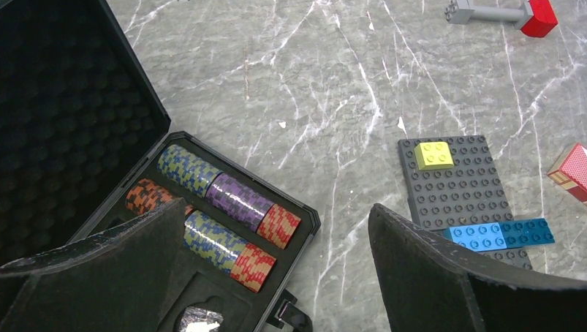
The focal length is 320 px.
[request] Which is farther from the spot the photo was taken from, point (78, 12) or point (414, 276)?
[reply] Point (78, 12)
[request] How far away from the viewer does point (303, 145) sit in m?
[reply] 0.446 m
[request] If I'm looking through this camera, how far away is point (12, 104) in m?
[reply] 0.219 m
[request] From this vantage point, how far off is point (452, 93) in m?
[reply] 0.506 m
[request] What distance is point (479, 203) from the camera at in m?
[reply] 0.411 m
